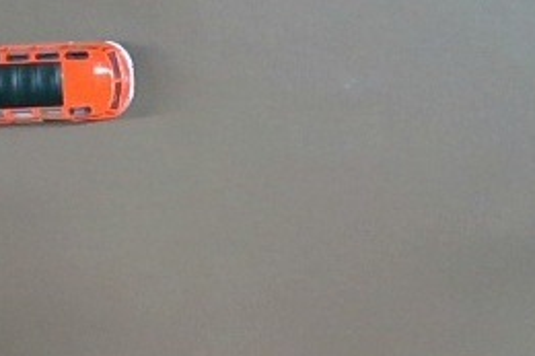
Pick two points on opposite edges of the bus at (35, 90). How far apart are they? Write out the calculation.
Actual size ≈ 4.9 cm
Opposite edges: (34, 44), (36, 122)
Apparent size = sqrt((36 - 34)^2 + (122 - 44)^2) = 78 px
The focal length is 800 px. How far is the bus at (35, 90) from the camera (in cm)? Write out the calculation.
Depth = focal length * actual size / apparent size = 800 * 4.9 / 78 = 50.3 cm
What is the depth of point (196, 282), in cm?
57.6
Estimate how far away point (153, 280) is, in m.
0.57
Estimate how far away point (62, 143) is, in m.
0.55
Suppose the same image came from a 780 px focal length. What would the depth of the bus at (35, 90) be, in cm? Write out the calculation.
Depth = focal length * actual size / apparent size = 780 * 4.9 / 78 = 49.0 cm
